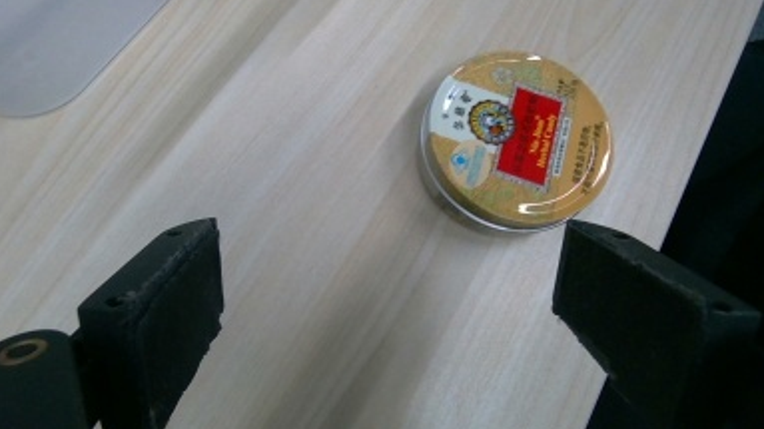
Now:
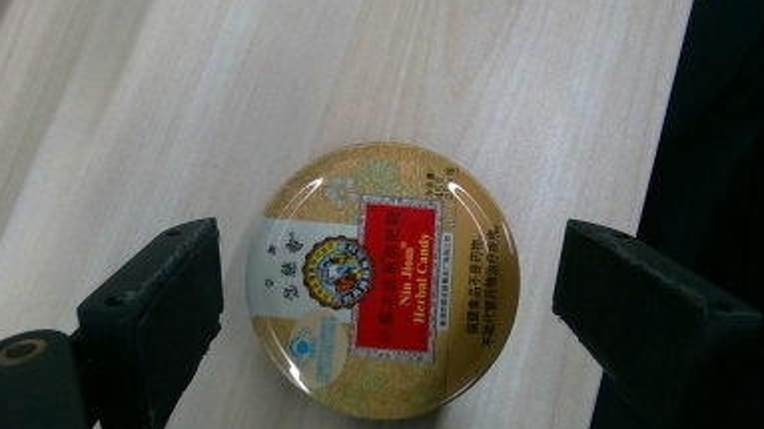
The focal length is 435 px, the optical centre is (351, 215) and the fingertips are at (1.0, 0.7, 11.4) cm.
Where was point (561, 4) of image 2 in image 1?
[652, 24]
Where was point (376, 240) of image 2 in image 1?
[520, 109]
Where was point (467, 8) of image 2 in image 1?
[587, 11]
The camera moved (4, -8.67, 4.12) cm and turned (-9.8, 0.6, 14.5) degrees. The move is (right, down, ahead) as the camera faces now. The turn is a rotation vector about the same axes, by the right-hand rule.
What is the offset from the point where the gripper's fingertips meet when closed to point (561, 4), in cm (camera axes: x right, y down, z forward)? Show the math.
Match in image 1: (652, 24)
Lens distortion: small
Corrected for the turn = (652, 24) rotated by (9.8, -0.6, -14.5) degrees = (606, -150)
Shift in y = -150 - 4 = -154 px
Pixels from centre = -150 - 215 = -365 px
Depth = (focal length * move down - pixels from centre * move ahead) / shift = (435 * (-8.67) - (-365) * 4.12) / (-154) = (-3771.45 - (-1503.8)) / (-154) = -2267.65 / (-154) = 14.7 cm
Right of the camera = (x - centre x) * depth / focal length = (561 - 351) * 14.7 / 435 = 7.1 cm
Down from the camera = (y - centre y) * depth / focal length = (4 - 215) * 14.7 / 435 = -7.1 cm
From the fingertips = (right, down, depth) - fingertips = (7.1, -7.1, 14.7) - (1.0, 0.7, 11.4) = (6.1, -7.8, 3.3) cm
Between the fingers? no
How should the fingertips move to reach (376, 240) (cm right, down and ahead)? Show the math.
Match in image 1: (520, 109)
Lens distortion: small
Corrected for the turn = (520, 109) rotated by (9.8, -0.6, -14.5) degrees = (482, -15)
Shift in y = -15 - 240 = -255 px
Pixels from centre = -15 - 215 = -230 px
Depth = (focal length * move down - pixels from centre * move ahead) / shift = (435 * (-8.67) - (-230) * 4.12) / (-255) = (-3771.45 - (-947.6)) / (-255) = -2823.85 / (-255) = 11.1 cm
Right of the camera = (x - centre x) * depth / focal length = (376 - 351) * 11.1 / 435 = 0.6 cm
Down from the camera = (y - centre y) * depth / focal length = (240 - 215) * 11.1 / 435 = 0.6 cm
From the fingertips = (right, down, depth) - fingertips = (0.6, 0.6, 11.1) - (1.0, 0.7, 11.4) = (-0.4, -0.1, -0.3) cm
Between the fingers? yes
